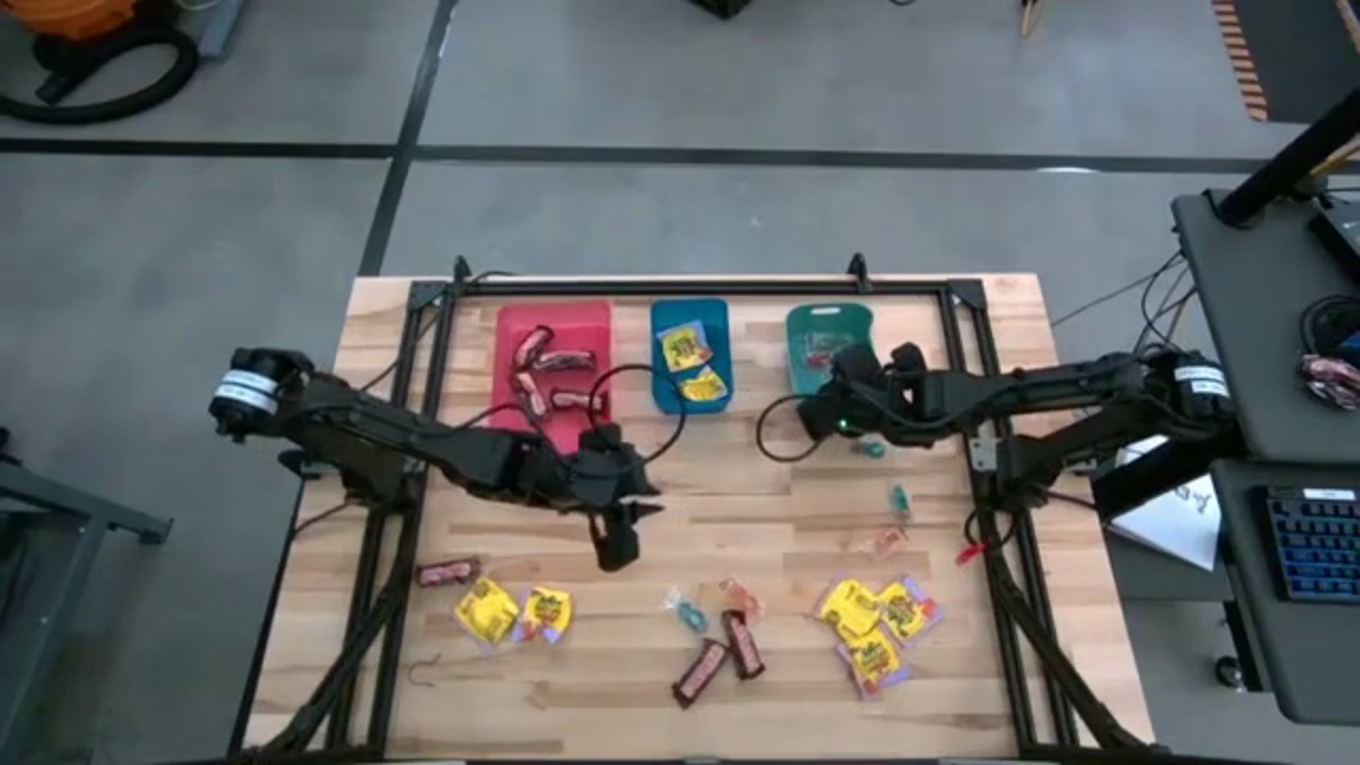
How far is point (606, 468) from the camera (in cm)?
75.2
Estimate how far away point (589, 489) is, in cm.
73.2
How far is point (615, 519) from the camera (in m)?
0.85
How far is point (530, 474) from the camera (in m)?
0.75
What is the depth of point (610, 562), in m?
0.82
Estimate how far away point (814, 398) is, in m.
0.92
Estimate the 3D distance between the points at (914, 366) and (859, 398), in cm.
18.1
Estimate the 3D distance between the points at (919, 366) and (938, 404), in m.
0.18
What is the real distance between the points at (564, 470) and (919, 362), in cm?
51.0
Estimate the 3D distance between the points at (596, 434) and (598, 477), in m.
0.16
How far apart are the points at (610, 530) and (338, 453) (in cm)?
34.3
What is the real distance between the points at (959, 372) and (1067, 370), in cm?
10.7
